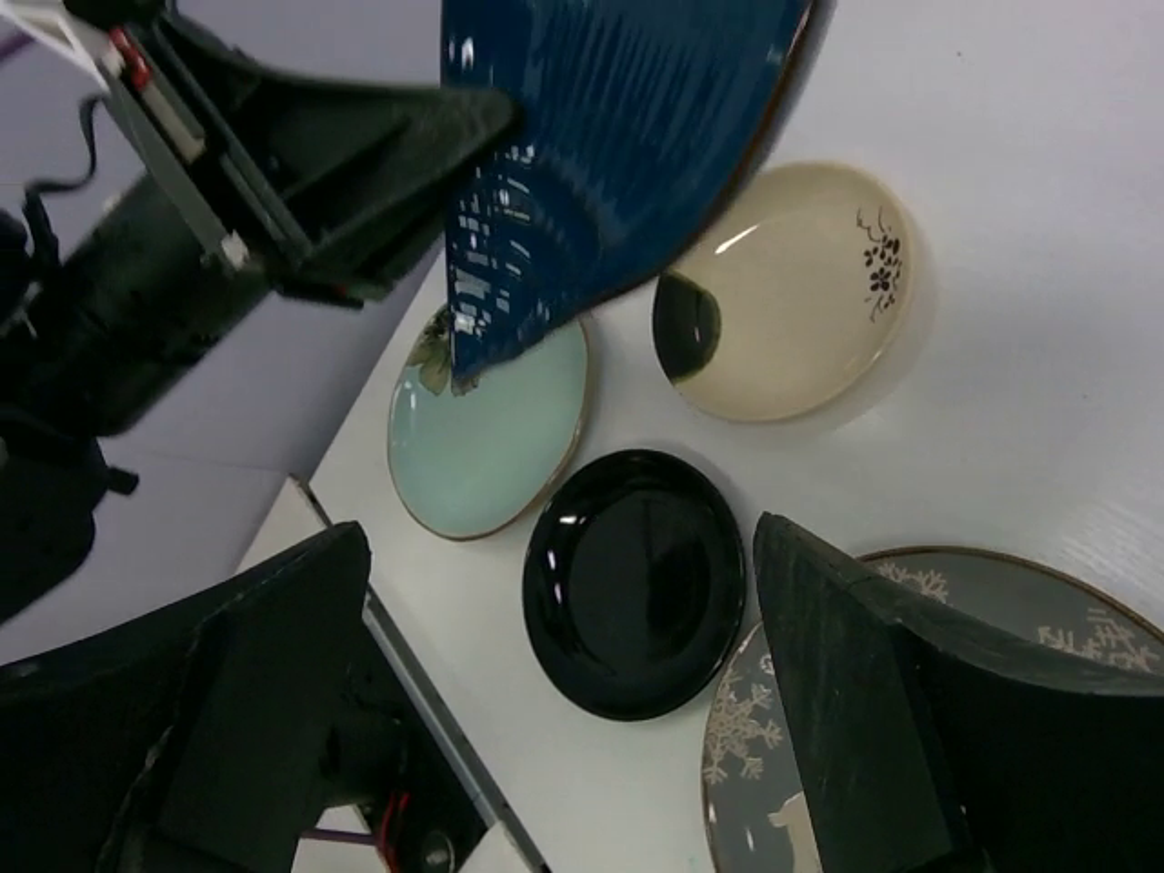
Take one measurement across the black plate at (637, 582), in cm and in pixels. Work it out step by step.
Physical span ≈ 14.8 cm
Opposite edges: (634, 450), (634, 719)
Span in pixels = 719 − 450 = 269 px
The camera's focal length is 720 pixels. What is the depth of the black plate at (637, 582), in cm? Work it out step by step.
Depth = focal length × physical span / span in pixels = 720 × 14.8 / 269 = 39.6 cm
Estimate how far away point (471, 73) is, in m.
0.227
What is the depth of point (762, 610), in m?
0.145
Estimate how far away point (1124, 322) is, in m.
0.298
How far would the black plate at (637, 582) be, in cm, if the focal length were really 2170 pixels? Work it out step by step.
Depth = focal length × physical span / span in pixels = 2170 × 14.8 / 269 = 119.4 cm
